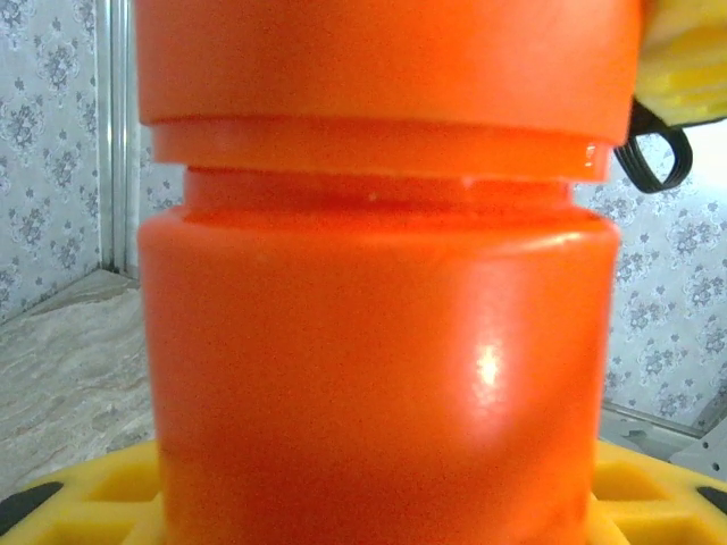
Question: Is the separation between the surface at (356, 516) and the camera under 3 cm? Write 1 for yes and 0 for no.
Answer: 0

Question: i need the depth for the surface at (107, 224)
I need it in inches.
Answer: 27.8 in

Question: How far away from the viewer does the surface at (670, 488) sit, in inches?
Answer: 2.4 in

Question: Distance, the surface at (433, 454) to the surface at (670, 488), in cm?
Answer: 3.9 cm

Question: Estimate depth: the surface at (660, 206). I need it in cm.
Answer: 50.7 cm

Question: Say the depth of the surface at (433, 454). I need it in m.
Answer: 0.047 m

